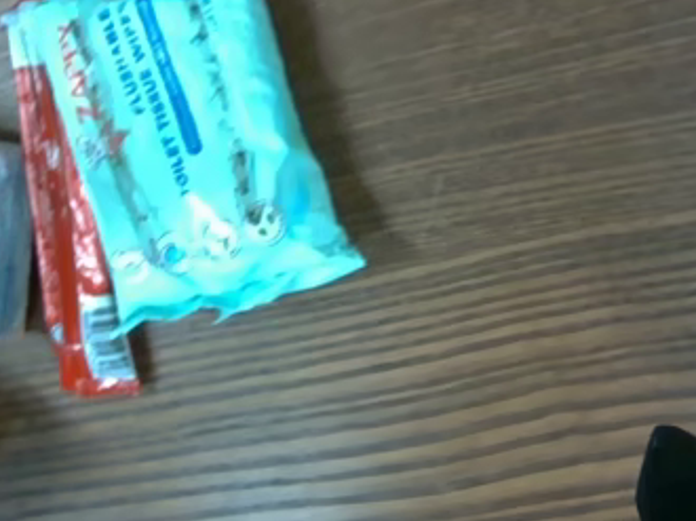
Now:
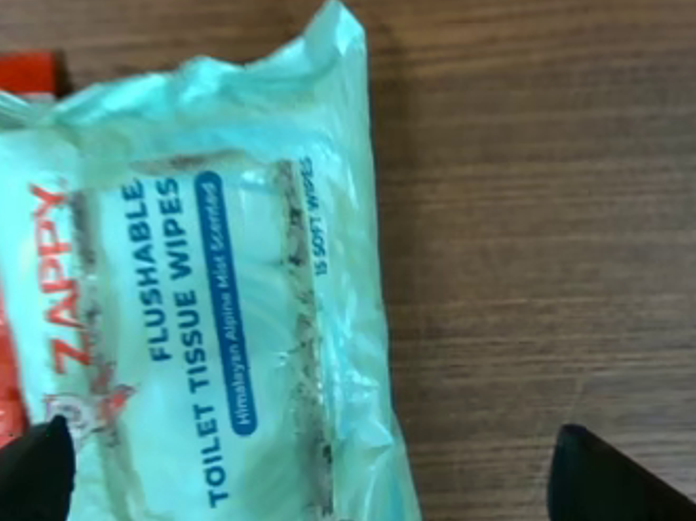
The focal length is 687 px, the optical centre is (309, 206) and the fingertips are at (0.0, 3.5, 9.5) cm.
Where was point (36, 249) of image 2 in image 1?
[62, 59]
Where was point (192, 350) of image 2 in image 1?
[155, 105]
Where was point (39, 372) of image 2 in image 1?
[72, 125]
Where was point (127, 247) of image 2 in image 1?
[107, 48]
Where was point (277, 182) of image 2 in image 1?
out of view
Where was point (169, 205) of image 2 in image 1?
[124, 18]
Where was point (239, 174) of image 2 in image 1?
out of view
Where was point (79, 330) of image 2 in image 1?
[88, 98]
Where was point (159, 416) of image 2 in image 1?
[144, 147]
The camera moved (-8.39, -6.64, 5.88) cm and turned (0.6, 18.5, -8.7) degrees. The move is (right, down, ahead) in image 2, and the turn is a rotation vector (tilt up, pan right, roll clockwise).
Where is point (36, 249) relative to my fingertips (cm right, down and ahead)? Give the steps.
Match in image 1: (62, 59)
Lens distortion: small
Corrected for the turn = (62, 59) rotated by (-0.6, -18.5, 8.7) degrees = (-199, -22)
Parallax in y = -22 - 249 = -271 px
Pixels from centre = -22 - 206 = -228 px
Depth = (focal length * move down - pixels from centre * move ahead) / parallax = (687 * (-6.64) - (-228) * 5.88) / (-271) = (-4561.68 - (-1340.64)) / (-271) = -3221.04 / (-271) = 11.9 cm
Right of the camera = (x - centre x) * depth / focal length = (36 - 309) * 11.9 / 687 = -4.7 cm
Down from the camera = (y - centre y) * depth / focal length = (249 - 206) * 11.9 / 687 = 0.7 cm
Offset = (right, down, depth) - fingertips = (-4.7, 0.7, 11.9) - (0.0, 3.5, 9.5) = (-4.7, -2.8, 2.4) cm
Would the fingertips close on that exact spot? no
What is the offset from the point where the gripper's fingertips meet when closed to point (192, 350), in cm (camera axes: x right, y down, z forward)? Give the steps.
Match in image 1: (155, 105)
Lens distortion: small
Corrected for the turn = (155, 105) rotated by (-0.6, -18.5, 8.7) degrees = (-84, 56)
Parallax in y = 56 - 350 = -294 px
Pixels from centre = 56 - 206 = -150 px
Depth = (focal length * move down - pixels from centre * move ahead) / parallax = (687 * (-6.64) - (-150) * 5.88) / (-294) = (-4561.68 - (-882)) / (-294) = -3679.68 / (-294) = 12.5 cm
Right of the camera = (x - centre x) * depth / focal length = (192 - 309) * 12.5 / 687 = -2.1 cm
Down from the camera = (y - centre y) * depth / focal length = (350 - 206) * 12.5 / 687 = 2.6 cm
Offset = (right, down, depth) - fingertips = (-2.1, 2.6, 12.5) - (0.0, 3.5, 9.5) = (-2.1, -0.9, 3.0) cm
Would the fingertips close on that exact spot? no
